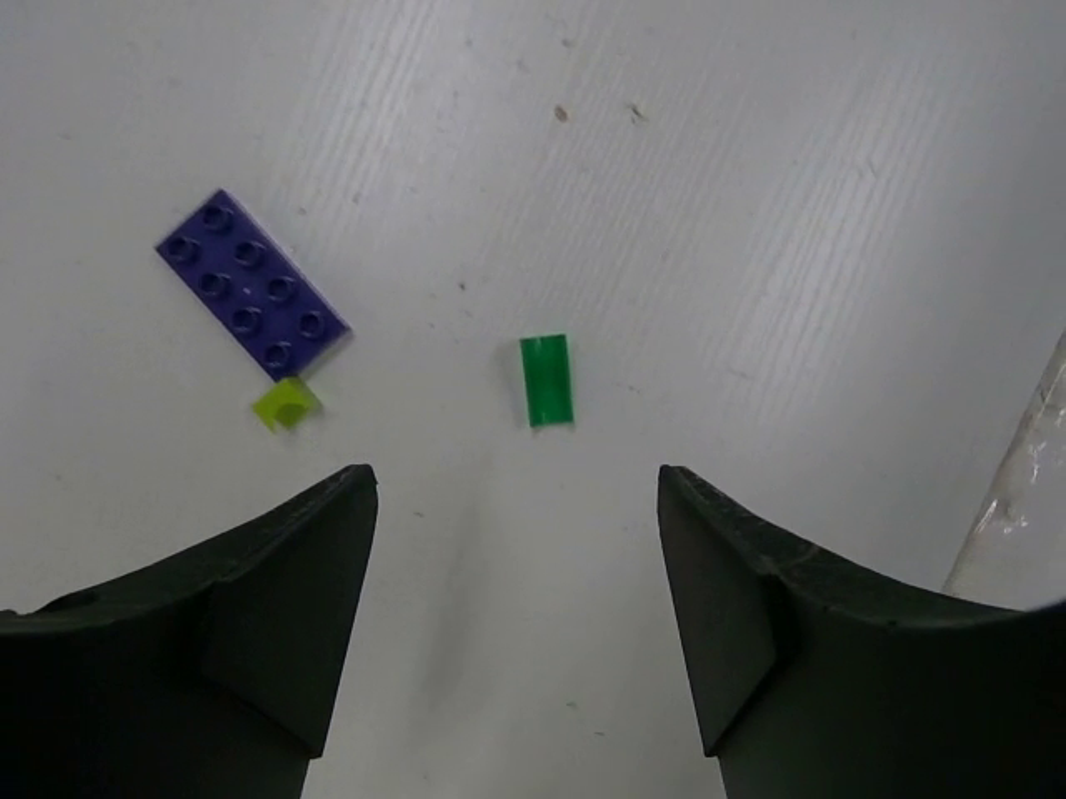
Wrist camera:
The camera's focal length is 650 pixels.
<question>Considering true physical size, which is larger: the flat purple studded plate at 254,285 or the small bright green brick at 545,380?</question>
<answer>The flat purple studded plate.</answer>
<question>What should the robot do to move the flat purple studded plate at 254,285 to where the tiny lime brick at 287,403 is? Give the distances along the camera's left/right, up/down and forward/back.</question>
<answer>Right: 12 mm / down: 41 mm / back: 2 mm.</answer>
<question>Which horizontal direction in the frame leads the small bright green brick at 545,380 to the flat purple studded plate at 254,285?</question>
<answer>Left.</answer>
<question>Is the tiny lime brick at 287,403 narrow enough relative to a 30 mm gripper opening? (yes/no)</question>
<answer>Yes.</answer>
